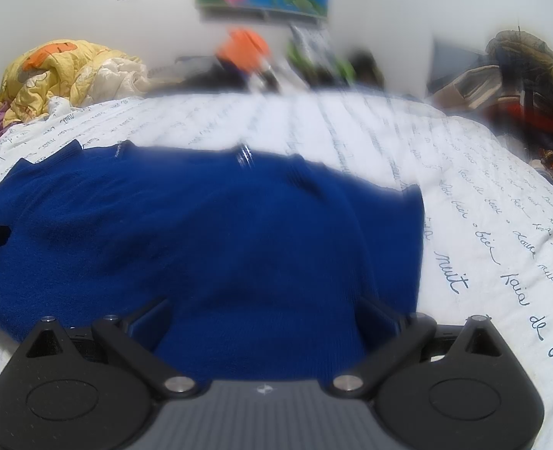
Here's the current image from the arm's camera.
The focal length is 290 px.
distant one of the spot at (361, 43), the spot at (234, 365): spot at (361, 43)
the spot at (29, 317) depth estimate (cm): 12
less depth (the spot at (224, 356) vs the spot at (381, 430)): spot at (381, 430)
farther one between the spot at (279, 52) and the spot at (129, 43): spot at (279, 52)
the spot at (381, 430) to the spot at (234, 365) straight line (cm): 9
